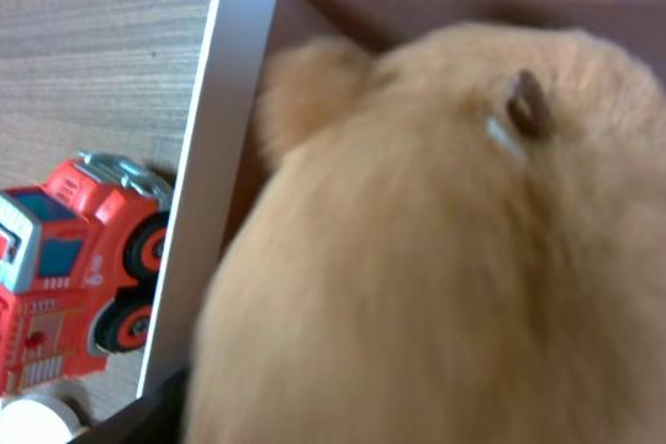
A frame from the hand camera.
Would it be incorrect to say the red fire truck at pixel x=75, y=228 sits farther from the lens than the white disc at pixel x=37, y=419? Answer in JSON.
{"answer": "yes"}
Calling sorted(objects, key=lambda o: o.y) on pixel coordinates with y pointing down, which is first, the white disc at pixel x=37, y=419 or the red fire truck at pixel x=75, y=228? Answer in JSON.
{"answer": "the red fire truck"}
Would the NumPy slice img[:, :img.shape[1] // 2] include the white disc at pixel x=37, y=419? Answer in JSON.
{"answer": "yes"}
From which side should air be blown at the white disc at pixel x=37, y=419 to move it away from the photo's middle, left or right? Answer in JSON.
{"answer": "right"}
